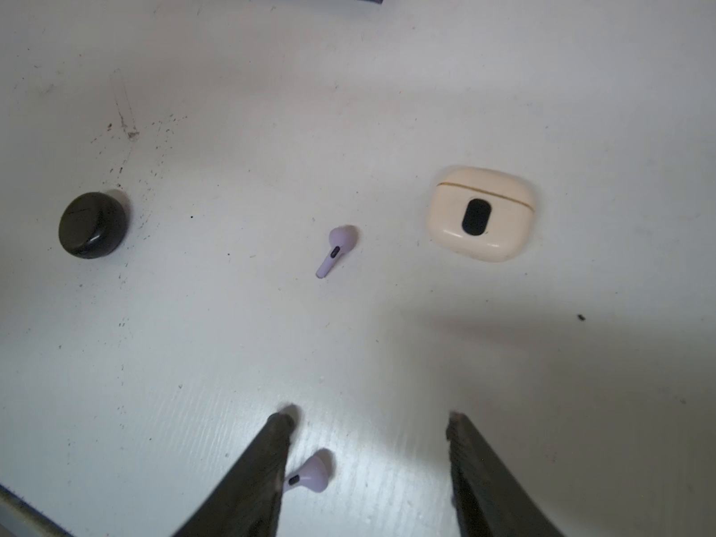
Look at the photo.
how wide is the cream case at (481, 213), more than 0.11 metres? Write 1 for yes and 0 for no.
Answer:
0
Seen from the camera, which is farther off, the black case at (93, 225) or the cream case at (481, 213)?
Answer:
black case
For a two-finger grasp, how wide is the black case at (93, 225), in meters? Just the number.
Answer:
0.047
